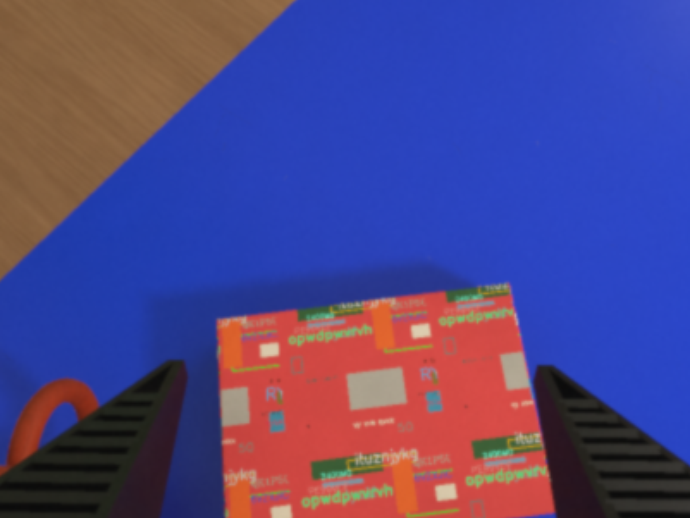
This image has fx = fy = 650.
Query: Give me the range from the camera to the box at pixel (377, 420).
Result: About 293 millimeters
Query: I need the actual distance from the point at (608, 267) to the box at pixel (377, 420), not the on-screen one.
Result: About 150 millimeters
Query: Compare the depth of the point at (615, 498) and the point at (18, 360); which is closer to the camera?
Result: The point at (615, 498)
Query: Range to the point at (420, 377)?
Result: About 298 millimeters
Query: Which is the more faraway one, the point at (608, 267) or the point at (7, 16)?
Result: The point at (7, 16)
